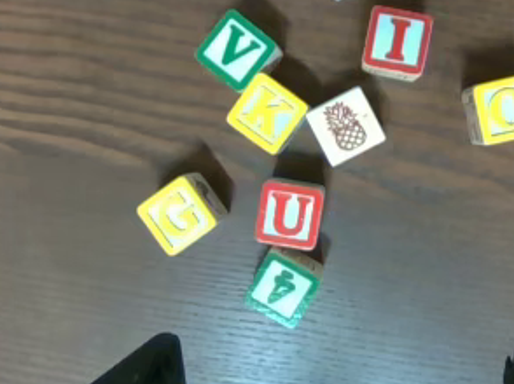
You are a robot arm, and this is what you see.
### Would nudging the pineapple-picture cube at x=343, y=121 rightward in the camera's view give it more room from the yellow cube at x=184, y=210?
yes

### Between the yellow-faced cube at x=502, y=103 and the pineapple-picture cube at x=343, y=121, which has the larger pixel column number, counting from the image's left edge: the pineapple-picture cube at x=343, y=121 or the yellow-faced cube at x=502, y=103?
the yellow-faced cube

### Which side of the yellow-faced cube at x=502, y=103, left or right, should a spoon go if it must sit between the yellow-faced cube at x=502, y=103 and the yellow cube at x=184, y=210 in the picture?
left

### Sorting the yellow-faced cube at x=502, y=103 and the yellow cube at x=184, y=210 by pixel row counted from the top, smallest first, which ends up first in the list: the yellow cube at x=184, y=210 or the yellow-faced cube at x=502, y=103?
the yellow-faced cube

